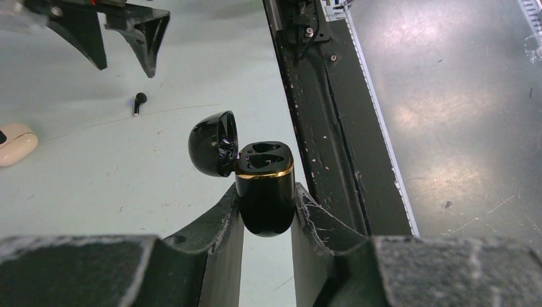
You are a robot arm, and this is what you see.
Query: What is the distance between the camera and the spot at (56, 43)?
Result: Close to 0.389 meters.
Query: Find the depth of the spot at (277, 262).
Result: Estimated at 0.349 meters.
Query: The spot at (179, 57) is how far from the camera?
Result: Its depth is about 0.405 meters.
Query: how far apart the spot at (377, 207) and the spot at (179, 57)
Result: The distance is about 0.355 meters.
Query: Taking 0.2 meters as the threshold, is the spot at (394, 217) beyond it from the camera? (Y/N)
Result: Y
Query: Depth estimate for the spot at (377, 207), please.
Result: Maybe 0.377 meters.
